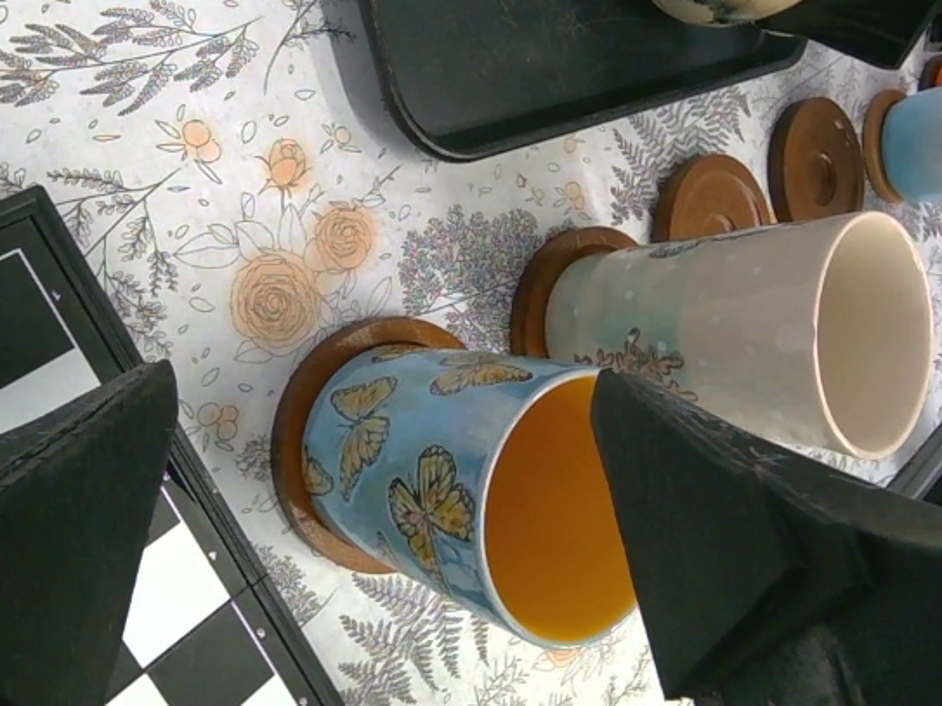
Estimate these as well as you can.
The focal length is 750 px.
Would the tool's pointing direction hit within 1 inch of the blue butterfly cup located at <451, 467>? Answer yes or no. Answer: no
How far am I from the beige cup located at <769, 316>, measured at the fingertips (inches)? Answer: 7.0
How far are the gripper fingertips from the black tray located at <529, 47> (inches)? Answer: 11.0
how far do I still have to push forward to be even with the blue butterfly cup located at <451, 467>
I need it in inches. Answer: 0.7
